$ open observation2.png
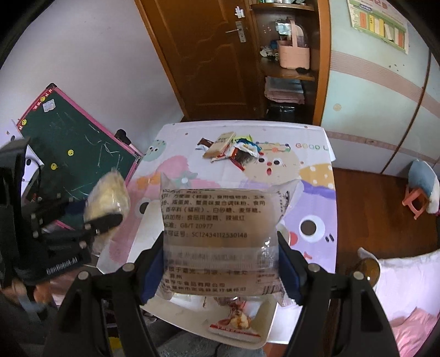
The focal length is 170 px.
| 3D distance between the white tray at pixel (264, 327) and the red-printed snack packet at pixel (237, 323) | 0.052 meters |
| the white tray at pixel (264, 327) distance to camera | 0.215 meters |
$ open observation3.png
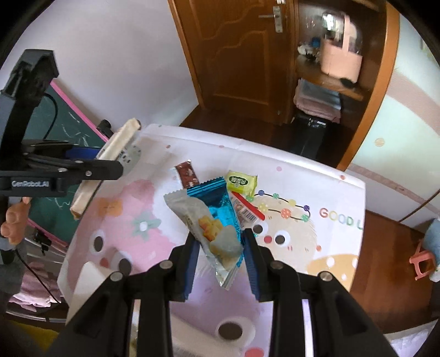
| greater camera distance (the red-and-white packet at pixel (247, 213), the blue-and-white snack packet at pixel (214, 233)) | The red-and-white packet |
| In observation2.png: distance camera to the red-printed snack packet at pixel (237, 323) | 0.218 meters |
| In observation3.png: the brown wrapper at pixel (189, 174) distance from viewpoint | 0.358 meters |
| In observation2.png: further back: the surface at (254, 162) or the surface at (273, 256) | The surface at (254, 162) |
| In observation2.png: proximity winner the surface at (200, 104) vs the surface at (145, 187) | The surface at (145, 187) |
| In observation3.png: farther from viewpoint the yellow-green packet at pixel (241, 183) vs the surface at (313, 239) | The yellow-green packet at pixel (241, 183) |
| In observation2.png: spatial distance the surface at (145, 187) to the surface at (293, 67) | 0.984 meters |
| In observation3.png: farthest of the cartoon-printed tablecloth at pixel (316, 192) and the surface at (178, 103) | The surface at (178, 103) |
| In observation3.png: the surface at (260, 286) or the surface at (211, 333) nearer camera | The surface at (260, 286) |
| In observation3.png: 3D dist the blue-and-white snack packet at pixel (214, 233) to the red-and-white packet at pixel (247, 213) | 0.203 meters |
